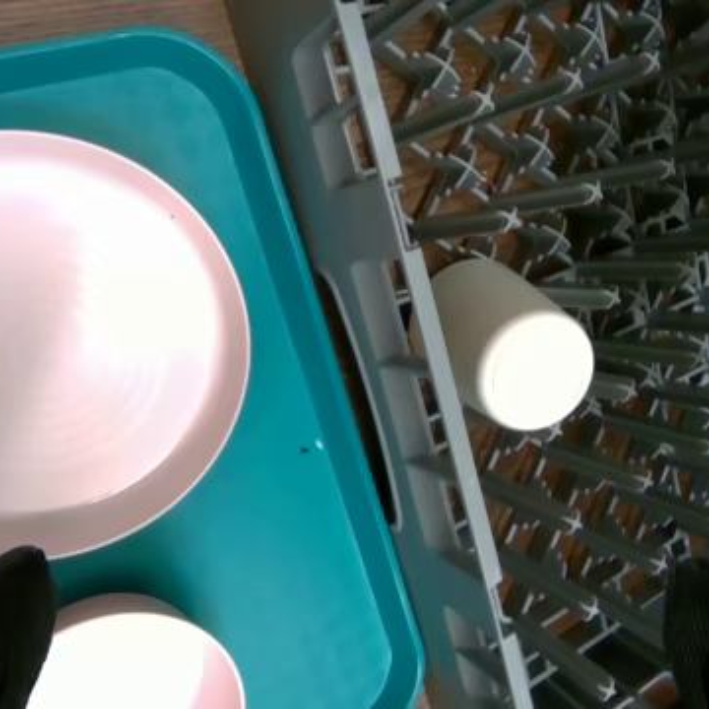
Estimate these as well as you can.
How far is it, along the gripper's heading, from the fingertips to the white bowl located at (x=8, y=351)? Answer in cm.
18.7

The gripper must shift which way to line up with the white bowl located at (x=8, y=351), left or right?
left

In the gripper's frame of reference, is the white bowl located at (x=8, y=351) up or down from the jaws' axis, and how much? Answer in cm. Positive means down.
5.2

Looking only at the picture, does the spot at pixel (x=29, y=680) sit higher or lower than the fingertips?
lower

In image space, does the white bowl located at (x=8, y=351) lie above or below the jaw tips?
above

